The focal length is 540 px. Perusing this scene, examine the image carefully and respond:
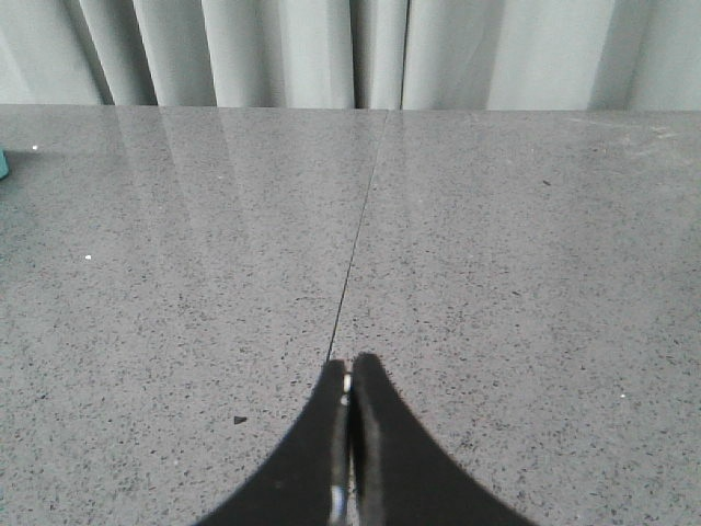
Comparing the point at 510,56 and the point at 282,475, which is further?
the point at 510,56

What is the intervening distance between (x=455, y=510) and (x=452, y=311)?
31.6 centimetres

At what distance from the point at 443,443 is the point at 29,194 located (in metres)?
0.477

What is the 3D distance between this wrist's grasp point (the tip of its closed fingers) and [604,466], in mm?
216

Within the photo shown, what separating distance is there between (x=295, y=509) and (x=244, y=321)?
31.8cm

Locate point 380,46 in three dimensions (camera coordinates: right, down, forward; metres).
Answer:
(0.040, -0.245, 0.652)

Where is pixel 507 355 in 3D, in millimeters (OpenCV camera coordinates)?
(100, 66, 337)

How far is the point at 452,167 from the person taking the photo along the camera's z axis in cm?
55.3

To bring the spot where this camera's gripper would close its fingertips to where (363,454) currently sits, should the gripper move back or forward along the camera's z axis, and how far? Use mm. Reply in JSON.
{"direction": "back", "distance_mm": 29}

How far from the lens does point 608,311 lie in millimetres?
366

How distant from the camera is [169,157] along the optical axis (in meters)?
0.604

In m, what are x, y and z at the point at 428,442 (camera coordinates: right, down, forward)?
(0.012, 0.028, 0.080)

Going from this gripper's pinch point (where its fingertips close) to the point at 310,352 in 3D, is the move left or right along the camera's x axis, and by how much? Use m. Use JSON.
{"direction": "left", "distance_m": 0.027}

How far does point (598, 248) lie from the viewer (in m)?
0.425

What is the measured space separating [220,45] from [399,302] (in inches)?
18.54

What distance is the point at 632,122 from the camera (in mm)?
622

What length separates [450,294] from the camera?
38.7cm

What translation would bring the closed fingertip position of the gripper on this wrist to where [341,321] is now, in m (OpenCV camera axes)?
(-0.007, 0.017, 0.252)

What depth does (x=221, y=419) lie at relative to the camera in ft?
1.008

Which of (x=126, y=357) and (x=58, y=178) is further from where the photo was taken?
(x=58, y=178)

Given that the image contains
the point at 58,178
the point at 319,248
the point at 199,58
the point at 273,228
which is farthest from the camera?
the point at 199,58

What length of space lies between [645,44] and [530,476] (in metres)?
0.553

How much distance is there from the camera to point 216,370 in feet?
1.106

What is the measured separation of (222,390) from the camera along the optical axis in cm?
32.5

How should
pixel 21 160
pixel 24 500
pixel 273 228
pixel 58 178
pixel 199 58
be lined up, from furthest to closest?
pixel 199 58 > pixel 21 160 > pixel 58 178 > pixel 273 228 > pixel 24 500

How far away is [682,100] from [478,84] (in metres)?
0.238

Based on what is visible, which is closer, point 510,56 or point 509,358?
point 509,358
